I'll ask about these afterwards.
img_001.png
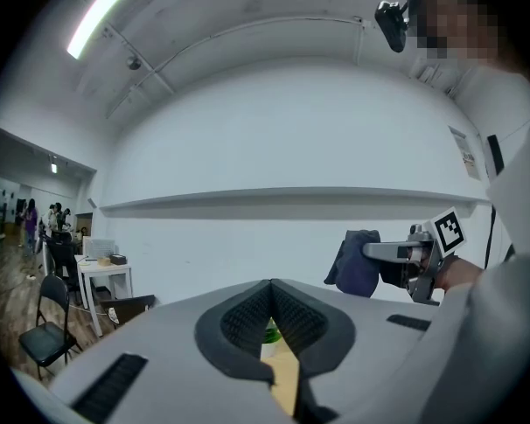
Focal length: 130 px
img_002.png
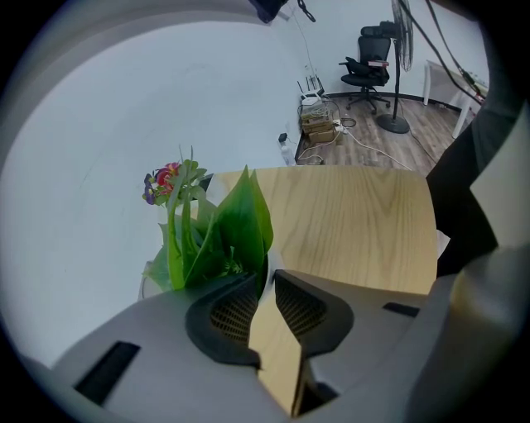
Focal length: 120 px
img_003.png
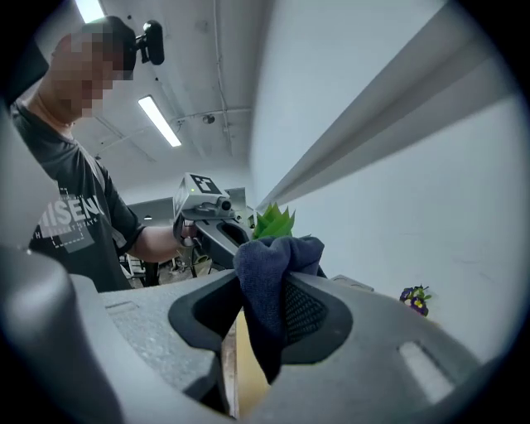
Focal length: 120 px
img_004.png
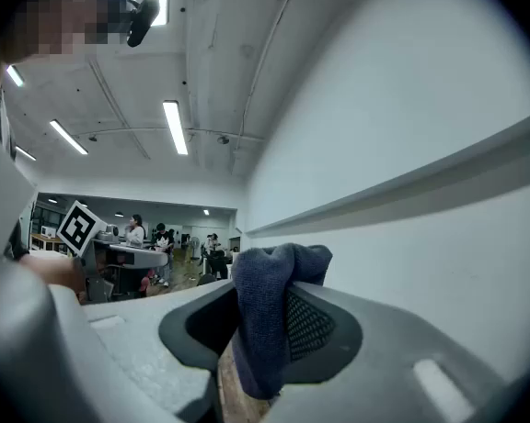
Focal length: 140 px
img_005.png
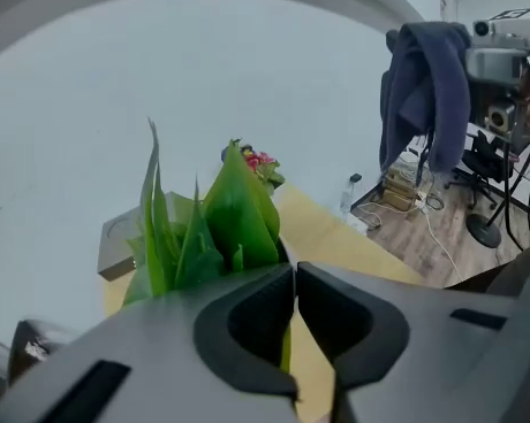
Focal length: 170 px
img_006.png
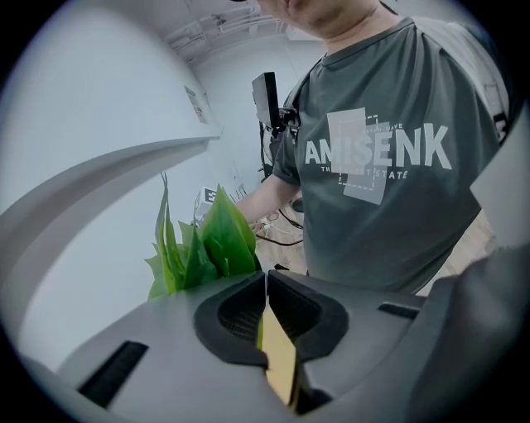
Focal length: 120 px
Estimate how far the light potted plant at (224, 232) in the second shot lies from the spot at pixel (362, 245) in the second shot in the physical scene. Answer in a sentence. The spot at pixel (362, 245) in the second shot and the light potted plant at (224, 232) in the second shot sit about 17.8 centimeters from each other.
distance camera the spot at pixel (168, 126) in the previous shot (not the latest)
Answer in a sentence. The range from the camera to the spot at pixel (168, 126) in the previous shot (not the latest) is 41.7 centimeters.
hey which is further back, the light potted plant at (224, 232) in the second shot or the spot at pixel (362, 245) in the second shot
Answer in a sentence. In terms of distance to the camera, between the light potted plant at (224, 232) in the second shot and the spot at pixel (362, 245) in the second shot the larger belongs to the spot at pixel (362, 245) in the second shot.
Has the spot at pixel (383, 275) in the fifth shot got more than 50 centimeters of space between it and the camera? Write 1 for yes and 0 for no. 0
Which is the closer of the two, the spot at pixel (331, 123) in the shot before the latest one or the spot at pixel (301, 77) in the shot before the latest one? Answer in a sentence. Of the spot at pixel (331, 123) in the shot before the latest one and the spot at pixel (301, 77) in the shot before the latest one, the one in front from the camera's view is the spot at pixel (301, 77) in the shot before the latest one.
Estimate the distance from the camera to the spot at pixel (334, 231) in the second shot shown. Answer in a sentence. From the lens, the spot at pixel (334, 231) in the second shot shown is about 16.8 centimeters away.
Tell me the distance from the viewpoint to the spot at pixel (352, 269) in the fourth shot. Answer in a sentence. The depth of the spot at pixel (352, 269) in the fourth shot is 76.7 centimeters.
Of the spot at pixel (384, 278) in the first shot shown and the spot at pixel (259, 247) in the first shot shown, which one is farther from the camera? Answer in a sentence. Measured from the camera, the farther of the spot at pixel (259, 247) in the first shot shown and the spot at pixel (384, 278) in the first shot shown is the spot at pixel (259, 247) in the first shot shown.
